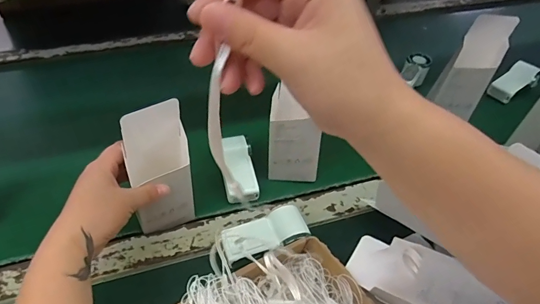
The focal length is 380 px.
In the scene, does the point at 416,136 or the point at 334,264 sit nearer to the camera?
the point at 416,136

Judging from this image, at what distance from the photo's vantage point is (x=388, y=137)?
0.21 metres

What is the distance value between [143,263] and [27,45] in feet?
2.07

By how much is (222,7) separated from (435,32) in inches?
31.95

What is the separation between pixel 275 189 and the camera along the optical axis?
1.646ft

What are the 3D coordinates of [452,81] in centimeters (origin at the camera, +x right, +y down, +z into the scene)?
(25.4, -9.8, 57.0)

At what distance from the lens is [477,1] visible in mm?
957

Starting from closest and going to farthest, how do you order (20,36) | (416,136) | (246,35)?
(246,35), (416,136), (20,36)

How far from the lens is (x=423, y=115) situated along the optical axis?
210 mm

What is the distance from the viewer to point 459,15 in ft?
3.07

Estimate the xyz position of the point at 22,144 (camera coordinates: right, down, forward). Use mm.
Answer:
(-363, -10, 533)

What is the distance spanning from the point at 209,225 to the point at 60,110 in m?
0.38

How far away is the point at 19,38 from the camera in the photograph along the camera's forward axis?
763 millimetres

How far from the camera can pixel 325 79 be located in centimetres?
18.5

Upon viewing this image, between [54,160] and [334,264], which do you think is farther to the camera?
[54,160]

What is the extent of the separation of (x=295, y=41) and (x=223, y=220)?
298 mm

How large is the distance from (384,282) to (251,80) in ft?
0.81

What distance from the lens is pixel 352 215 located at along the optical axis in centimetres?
46.0

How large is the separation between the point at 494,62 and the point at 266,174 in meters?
0.35

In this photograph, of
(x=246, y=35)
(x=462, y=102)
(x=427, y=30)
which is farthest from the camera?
(x=427, y=30)

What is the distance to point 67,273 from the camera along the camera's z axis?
10.45 inches

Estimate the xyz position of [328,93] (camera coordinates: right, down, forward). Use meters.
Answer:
(0.028, -0.028, 0.190)
